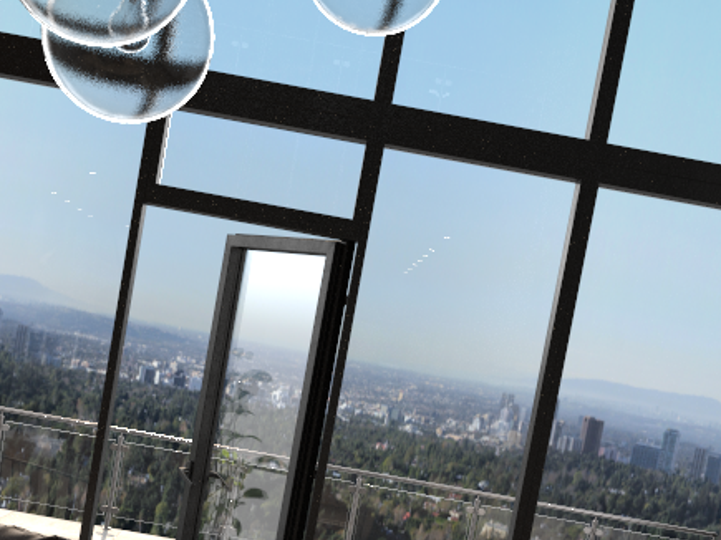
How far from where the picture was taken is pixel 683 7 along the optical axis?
600cm

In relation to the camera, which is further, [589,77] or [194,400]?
[194,400]

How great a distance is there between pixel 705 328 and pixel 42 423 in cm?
271

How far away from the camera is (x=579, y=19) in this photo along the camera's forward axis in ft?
19.6

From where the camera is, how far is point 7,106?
5885 mm

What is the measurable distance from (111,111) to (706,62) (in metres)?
4.33

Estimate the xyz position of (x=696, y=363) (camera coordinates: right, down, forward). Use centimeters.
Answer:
(136, 38, 592)

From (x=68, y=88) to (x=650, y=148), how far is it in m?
4.22

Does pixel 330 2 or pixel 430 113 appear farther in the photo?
pixel 430 113

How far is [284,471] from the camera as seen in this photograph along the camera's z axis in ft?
19.5

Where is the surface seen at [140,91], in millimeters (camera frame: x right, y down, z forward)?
(-299, -237, 2021)

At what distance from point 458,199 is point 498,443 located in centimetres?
99

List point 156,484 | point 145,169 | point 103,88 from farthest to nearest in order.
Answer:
point 156,484 > point 145,169 > point 103,88

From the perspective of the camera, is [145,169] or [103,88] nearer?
[103,88]

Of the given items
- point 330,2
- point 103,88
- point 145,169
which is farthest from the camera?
point 145,169

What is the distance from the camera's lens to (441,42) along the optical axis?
5961mm

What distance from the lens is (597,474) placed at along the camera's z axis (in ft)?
19.3

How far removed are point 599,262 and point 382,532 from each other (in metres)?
1.40

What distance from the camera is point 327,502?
5.84 m

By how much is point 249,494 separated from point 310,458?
1.45ft

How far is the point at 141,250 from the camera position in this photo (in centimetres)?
2344

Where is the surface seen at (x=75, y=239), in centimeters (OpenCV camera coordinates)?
(-114, -12, 587)

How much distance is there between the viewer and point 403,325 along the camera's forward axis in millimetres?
5891
